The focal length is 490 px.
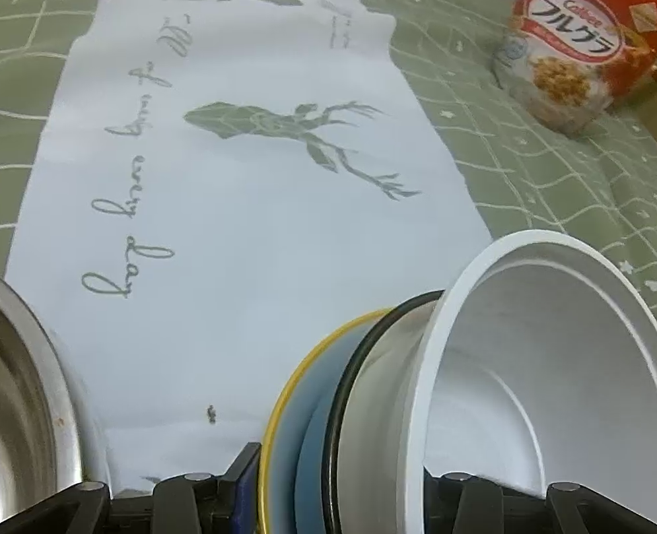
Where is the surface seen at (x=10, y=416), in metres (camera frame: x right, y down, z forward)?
(-0.118, 0.051, 0.149)

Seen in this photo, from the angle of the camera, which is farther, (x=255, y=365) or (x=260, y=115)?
(x=260, y=115)

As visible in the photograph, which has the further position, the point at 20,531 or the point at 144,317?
the point at 144,317

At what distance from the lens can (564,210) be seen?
16.05 inches

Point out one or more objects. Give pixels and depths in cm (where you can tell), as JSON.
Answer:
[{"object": "dark-rimmed white dish", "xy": [378, 402]}, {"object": "red cereal bag", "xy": [589, 26], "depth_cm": 49.9}, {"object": "yellow-rimmed blue plate", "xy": [292, 429]}, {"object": "white bowl", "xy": [556, 389], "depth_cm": 17.9}]

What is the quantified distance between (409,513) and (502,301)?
10.2cm

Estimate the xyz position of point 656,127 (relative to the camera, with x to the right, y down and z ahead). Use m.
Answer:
(0.570, -0.265, 0.705)

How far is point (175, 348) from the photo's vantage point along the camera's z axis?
0.213 meters

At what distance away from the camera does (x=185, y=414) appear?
19.5cm

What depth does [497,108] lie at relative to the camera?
50.6cm

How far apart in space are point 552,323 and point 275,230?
15.9cm

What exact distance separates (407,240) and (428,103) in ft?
0.650

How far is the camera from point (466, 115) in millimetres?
457

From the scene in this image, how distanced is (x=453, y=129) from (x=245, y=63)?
189 millimetres

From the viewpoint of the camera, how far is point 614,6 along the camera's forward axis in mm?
462

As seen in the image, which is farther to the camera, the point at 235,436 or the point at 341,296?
the point at 341,296

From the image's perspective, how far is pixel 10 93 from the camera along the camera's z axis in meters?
0.266

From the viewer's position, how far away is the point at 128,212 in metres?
0.250
